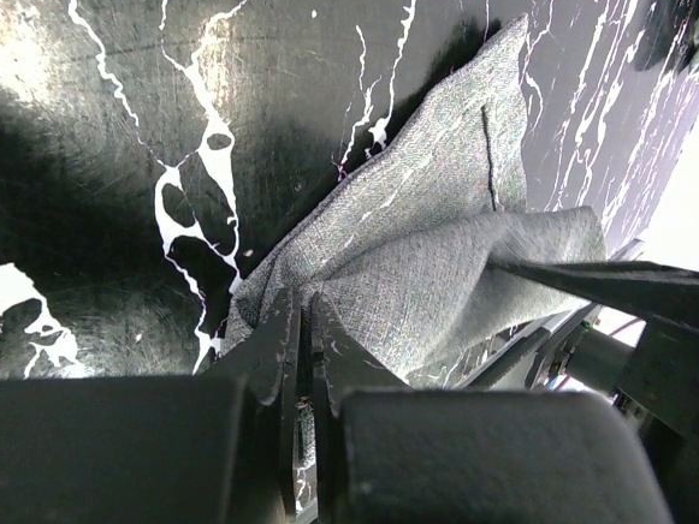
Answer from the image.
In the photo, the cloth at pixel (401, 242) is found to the right of the gripper.
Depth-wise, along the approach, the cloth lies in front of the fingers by 4.0 cm.
